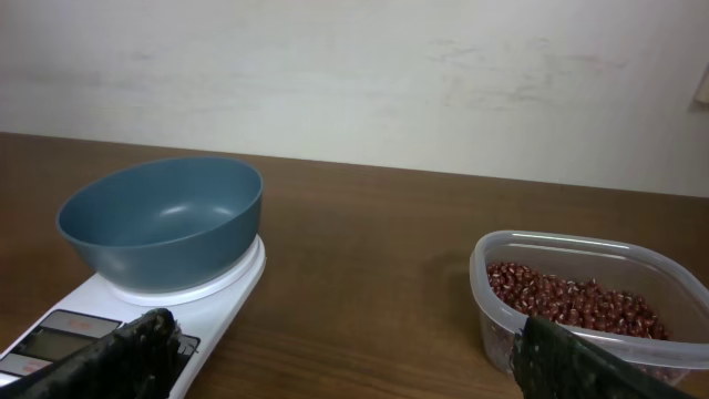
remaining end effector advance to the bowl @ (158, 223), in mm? 266
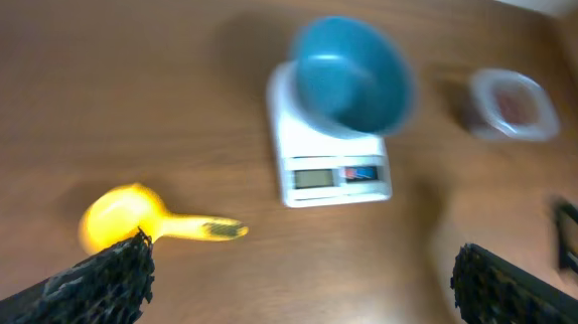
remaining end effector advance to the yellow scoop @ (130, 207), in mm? 192
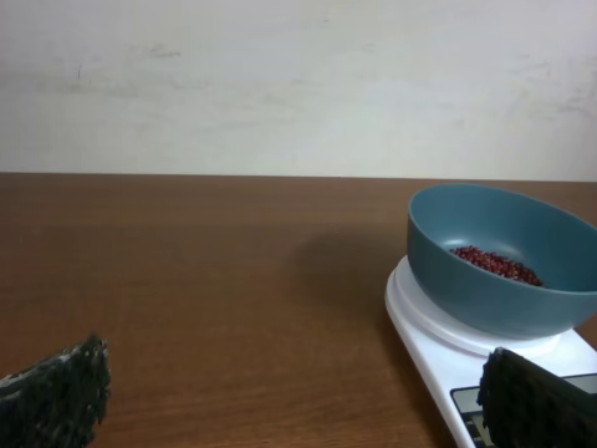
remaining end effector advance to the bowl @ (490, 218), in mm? 290
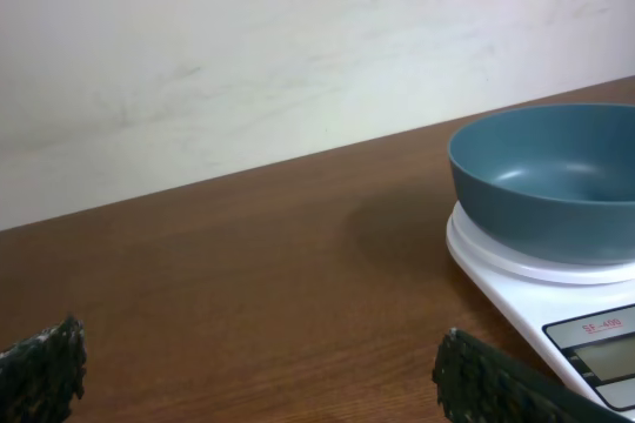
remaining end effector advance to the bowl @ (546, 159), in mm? 265
